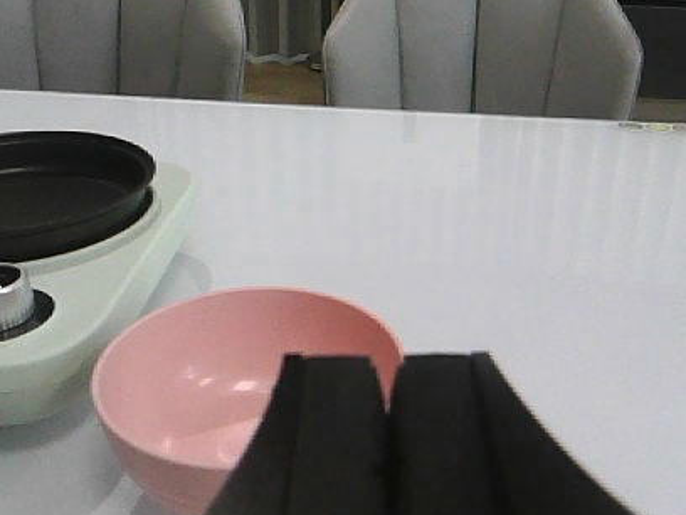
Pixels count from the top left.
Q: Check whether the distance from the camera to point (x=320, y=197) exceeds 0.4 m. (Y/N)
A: Y
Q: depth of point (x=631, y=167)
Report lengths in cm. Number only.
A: 76.0
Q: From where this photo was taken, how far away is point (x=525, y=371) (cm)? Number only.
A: 46.9
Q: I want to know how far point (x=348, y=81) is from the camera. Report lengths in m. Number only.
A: 1.238
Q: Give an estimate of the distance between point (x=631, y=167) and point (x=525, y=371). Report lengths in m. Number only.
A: 0.366
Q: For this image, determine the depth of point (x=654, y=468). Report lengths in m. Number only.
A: 0.399
